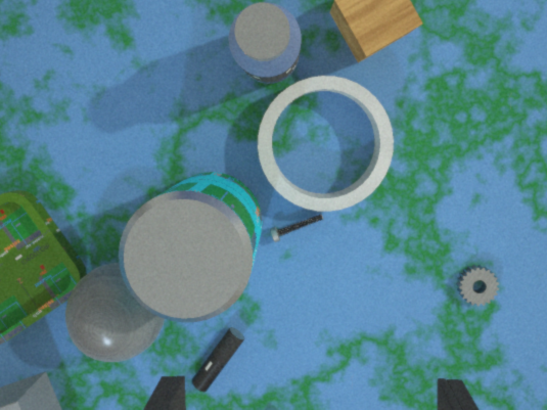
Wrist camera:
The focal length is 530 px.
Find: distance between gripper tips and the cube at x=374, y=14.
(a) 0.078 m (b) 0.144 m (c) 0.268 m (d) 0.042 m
(c)
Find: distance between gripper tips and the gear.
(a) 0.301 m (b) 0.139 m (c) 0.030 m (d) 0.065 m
(a)
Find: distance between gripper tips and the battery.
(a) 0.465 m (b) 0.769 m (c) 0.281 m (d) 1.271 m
(c)
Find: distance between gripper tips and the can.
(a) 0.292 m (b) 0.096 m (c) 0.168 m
(c)
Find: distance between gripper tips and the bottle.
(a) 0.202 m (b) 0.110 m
(a)
